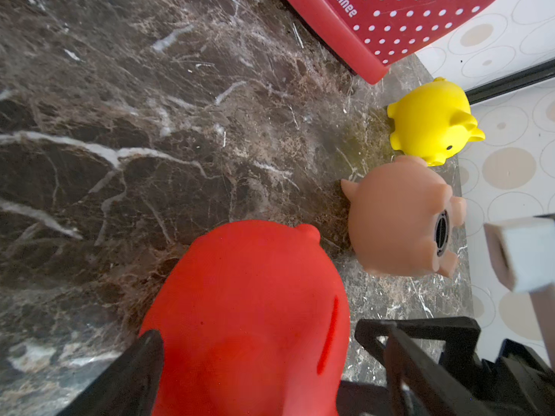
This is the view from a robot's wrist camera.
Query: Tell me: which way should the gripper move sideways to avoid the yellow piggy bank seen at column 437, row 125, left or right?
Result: left
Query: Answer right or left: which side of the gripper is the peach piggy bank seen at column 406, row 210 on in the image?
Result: right
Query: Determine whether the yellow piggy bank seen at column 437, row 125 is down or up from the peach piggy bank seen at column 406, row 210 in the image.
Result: up
